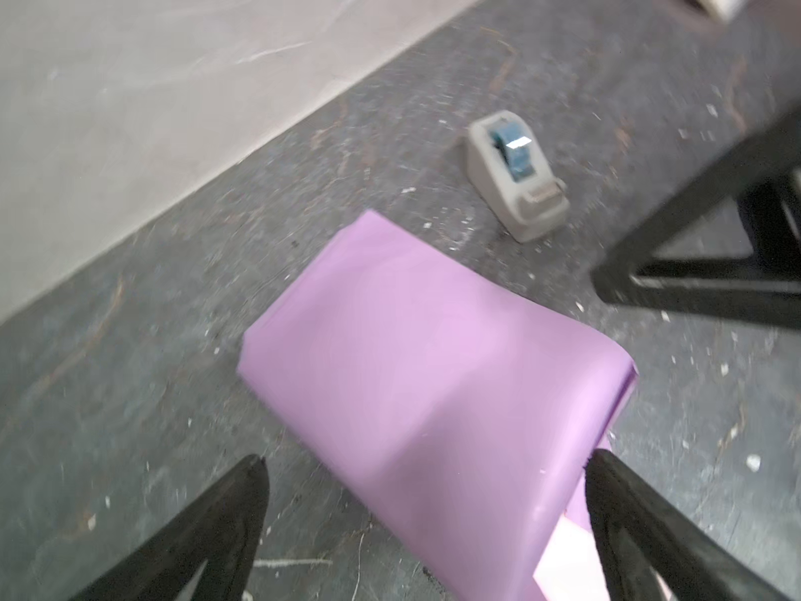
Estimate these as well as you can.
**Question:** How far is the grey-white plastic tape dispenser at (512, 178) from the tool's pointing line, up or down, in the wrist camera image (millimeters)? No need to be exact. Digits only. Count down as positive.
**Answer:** -32

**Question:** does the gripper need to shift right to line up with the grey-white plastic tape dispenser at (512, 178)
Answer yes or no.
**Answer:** Yes.

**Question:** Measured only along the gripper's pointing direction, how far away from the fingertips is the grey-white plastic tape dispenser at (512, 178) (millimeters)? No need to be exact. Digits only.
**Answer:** 251

